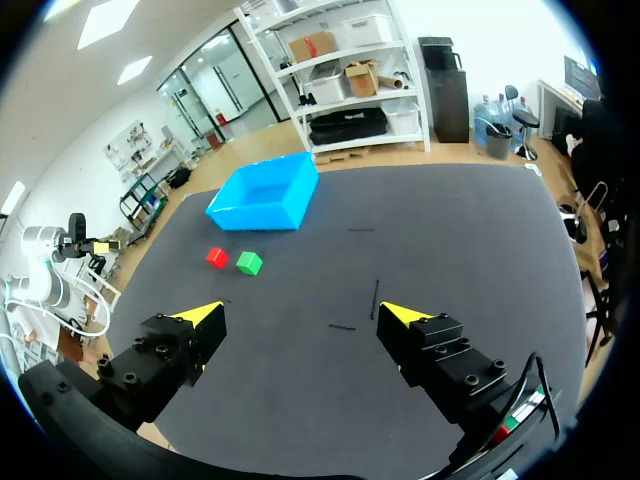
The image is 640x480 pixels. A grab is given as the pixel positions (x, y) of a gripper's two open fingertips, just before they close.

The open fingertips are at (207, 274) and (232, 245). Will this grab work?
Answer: Yes

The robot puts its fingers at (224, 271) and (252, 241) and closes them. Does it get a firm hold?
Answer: No

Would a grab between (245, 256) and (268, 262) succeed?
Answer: Yes

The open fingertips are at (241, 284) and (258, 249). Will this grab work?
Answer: Yes

